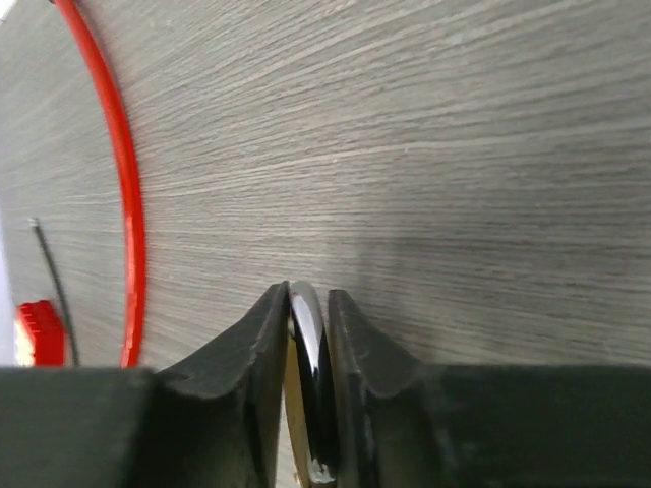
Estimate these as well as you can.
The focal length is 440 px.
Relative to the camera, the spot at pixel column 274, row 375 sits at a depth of 116 mm.
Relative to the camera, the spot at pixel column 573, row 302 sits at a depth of 126 mm.
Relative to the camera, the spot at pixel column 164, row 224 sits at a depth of 286 mm.
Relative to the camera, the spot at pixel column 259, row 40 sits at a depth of 201 mm.
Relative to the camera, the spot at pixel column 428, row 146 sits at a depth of 151 mm.
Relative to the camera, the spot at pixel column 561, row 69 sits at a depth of 121 mm.
